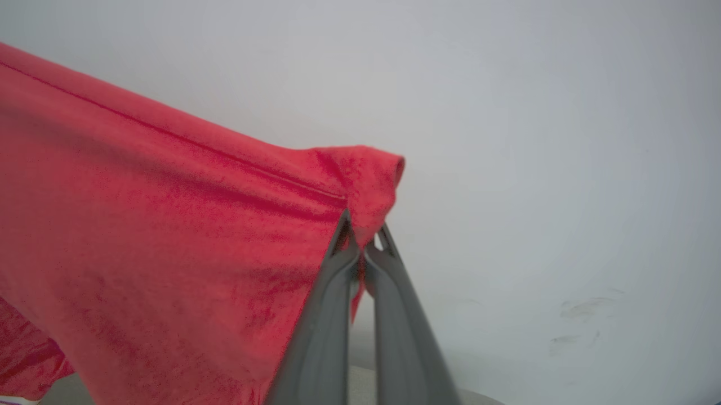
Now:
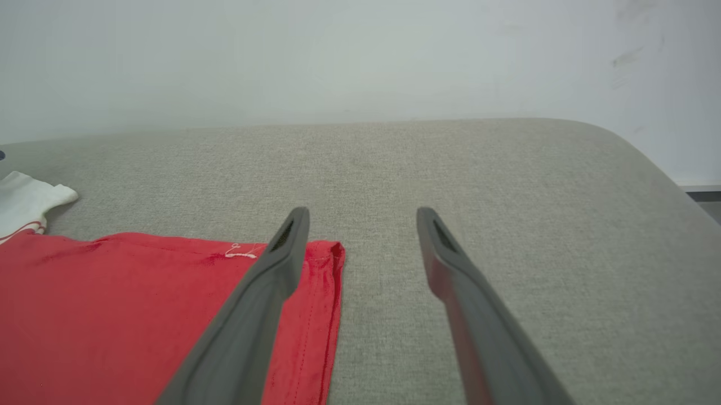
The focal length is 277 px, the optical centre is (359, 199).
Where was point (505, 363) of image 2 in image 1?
on the gripper
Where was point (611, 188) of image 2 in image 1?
out of view
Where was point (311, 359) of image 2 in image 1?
out of view
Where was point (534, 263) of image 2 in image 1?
out of view
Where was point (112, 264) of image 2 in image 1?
out of view
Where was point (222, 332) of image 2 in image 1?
on the gripper
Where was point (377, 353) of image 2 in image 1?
out of view
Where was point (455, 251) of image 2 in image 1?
on the gripper
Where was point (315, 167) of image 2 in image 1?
out of view
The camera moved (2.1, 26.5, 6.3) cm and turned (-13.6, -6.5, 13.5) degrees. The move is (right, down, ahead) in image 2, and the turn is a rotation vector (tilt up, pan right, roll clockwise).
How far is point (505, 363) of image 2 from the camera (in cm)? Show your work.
In image 1: it moves with the camera, so can't triangulate
Depth by eye ≈ 5.8 cm
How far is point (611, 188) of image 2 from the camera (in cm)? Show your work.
In image 1: out of view, so can't triangulate
Depth by eye ≈ 26.2 cm
